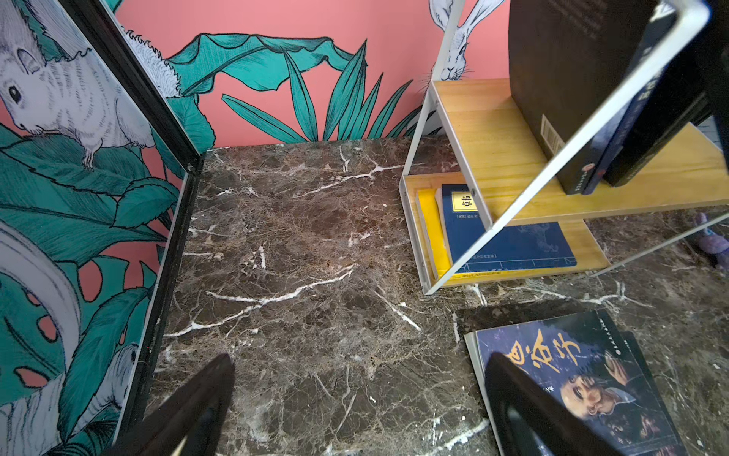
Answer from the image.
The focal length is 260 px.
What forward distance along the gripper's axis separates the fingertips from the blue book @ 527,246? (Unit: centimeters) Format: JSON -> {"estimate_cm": 26.2}
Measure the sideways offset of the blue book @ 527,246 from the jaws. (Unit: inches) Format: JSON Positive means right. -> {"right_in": 10.0}
